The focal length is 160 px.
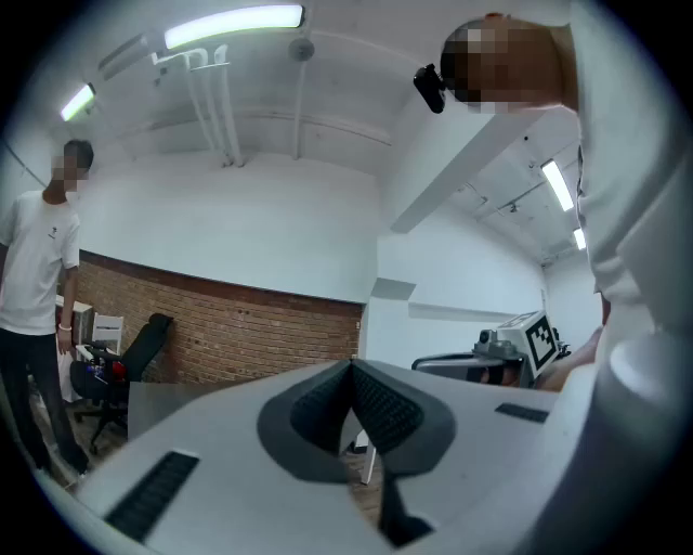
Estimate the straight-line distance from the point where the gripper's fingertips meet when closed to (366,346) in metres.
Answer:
1.344

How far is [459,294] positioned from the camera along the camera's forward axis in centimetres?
179.6

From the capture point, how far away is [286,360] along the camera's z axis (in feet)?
4.331

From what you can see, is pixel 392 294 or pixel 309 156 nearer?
pixel 392 294

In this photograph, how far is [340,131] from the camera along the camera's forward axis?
1.452 metres

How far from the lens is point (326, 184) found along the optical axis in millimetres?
1741

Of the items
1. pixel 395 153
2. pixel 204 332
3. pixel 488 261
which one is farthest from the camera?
pixel 488 261

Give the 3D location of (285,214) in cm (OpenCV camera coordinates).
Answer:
(-61.2, -63.7, 152.4)

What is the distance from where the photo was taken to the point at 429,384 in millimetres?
68

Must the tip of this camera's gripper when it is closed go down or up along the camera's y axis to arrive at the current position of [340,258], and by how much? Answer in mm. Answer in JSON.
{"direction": "up", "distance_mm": 235}

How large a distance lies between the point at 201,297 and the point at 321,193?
162.3 centimetres

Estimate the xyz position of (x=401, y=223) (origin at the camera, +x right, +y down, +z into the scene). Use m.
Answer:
(0.509, -0.502, 1.443)

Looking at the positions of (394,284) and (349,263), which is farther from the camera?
(349,263)

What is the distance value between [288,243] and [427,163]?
133.5 centimetres

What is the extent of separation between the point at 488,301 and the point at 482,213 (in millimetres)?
1442

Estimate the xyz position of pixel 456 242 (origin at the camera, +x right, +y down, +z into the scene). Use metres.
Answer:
(1.529, -0.493, 2.007)

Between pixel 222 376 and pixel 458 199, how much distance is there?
11.819ft

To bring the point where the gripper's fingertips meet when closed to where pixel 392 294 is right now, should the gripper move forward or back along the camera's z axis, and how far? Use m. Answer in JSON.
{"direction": "forward", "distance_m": 1.354}

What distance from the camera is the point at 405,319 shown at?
147.7 cm

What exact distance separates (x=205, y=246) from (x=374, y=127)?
2171 mm

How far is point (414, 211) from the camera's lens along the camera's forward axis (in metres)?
1.274

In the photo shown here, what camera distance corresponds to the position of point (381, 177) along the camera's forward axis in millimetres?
1805

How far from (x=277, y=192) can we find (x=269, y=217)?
336mm

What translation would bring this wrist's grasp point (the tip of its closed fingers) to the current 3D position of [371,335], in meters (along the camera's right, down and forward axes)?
(0.212, 0.448, 1.253)

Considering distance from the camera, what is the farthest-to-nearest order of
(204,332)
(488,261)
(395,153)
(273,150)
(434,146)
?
(488,261) > (273,150) > (395,153) > (204,332) > (434,146)

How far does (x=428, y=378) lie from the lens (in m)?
0.074

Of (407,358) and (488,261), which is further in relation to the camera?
(488,261)
